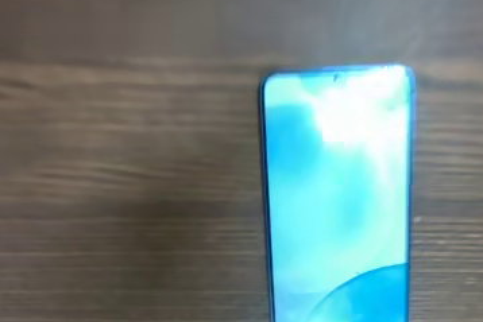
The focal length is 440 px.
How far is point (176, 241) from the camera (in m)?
0.238
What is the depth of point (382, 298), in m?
0.239
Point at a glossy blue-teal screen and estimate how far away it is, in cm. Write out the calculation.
Position in the image: (339, 212)
Edges: (266, 217), (411, 212)
Size in the image = sqrt((411 - 266)^2 + (217 - 212)^2) = 145 px
Physical size ≈ 7.6 cm
Depth = focal length * physical size / size in the image = 440 * 7.6 / 145 = 23.1 cm
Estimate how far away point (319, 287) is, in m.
0.236
